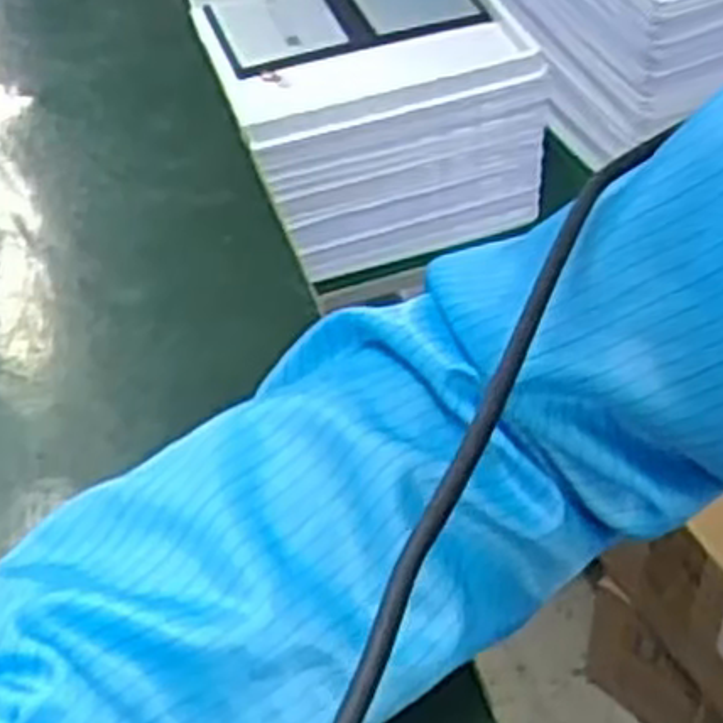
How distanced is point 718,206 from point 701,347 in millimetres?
37

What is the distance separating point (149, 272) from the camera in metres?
0.507

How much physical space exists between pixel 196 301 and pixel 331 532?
0.174m

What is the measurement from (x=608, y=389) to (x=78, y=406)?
0.215 meters

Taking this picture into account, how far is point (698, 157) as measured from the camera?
307 mm

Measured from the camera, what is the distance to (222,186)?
1.767 feet

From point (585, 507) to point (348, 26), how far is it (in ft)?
1.799

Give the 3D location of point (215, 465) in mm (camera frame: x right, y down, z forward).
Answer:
(-42, 30, 356)

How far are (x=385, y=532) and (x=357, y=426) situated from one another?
32 millimetres

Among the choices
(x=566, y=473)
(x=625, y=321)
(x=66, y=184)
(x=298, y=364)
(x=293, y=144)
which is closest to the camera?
(x=625, y=321)

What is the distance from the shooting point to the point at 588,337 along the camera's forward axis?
32.4 cm

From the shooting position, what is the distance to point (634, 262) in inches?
12.52

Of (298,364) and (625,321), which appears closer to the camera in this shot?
(625,321)

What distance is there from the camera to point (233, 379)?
0.463 metres

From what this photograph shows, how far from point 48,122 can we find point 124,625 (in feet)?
1.038

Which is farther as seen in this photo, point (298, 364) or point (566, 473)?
point (298, 364)

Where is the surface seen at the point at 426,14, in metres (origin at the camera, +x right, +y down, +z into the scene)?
(0.043, -0.233, 0.807)

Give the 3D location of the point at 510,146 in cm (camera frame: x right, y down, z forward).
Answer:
(9.9, -14.2, 79.5)

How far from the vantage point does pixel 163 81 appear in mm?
594

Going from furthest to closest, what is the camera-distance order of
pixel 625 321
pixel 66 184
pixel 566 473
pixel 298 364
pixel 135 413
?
pixel 66 184 → pixel 135 413 → pixel 298 364 → pixel 566 473 → pixel 625 321

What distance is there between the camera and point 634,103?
806mm

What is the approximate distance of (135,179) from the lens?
1.787 feet

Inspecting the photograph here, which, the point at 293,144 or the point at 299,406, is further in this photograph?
the point at 293,144
